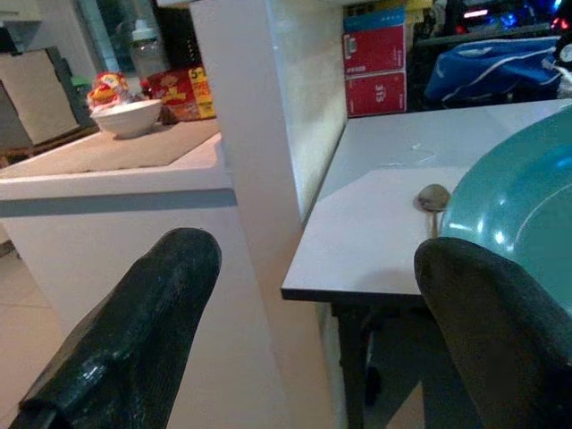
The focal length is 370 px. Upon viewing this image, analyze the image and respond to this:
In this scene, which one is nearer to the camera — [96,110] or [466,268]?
[466,268]

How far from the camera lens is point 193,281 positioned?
0.082 metres

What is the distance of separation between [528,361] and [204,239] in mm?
73

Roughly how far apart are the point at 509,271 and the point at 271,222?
432mm

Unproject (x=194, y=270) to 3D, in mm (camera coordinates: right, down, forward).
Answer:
(-22, 13, 84)

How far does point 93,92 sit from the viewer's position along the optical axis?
90.3 centimetres

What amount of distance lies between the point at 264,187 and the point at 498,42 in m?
0.779

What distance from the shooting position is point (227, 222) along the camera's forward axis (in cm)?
53.4

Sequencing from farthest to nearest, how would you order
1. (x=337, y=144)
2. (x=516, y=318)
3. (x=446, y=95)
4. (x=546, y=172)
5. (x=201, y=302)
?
(x=446, y=95)
(x=337, y=144)
(x=546, y=172)
(x=201, y=302)
(x=516, y=318)

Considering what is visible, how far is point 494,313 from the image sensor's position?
0.069 meters

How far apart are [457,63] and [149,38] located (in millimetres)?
776

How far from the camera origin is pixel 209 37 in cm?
39.0

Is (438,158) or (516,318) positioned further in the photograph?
(438,158)

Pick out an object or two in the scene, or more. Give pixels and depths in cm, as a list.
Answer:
- yellow-red package (183, 91): 83.8 cm

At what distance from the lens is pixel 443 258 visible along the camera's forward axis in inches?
3.51

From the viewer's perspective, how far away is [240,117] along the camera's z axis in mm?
429

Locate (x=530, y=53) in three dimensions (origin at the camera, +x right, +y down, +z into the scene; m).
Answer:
(0.555, -0.372, 0.834)

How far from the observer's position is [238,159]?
0.459 m
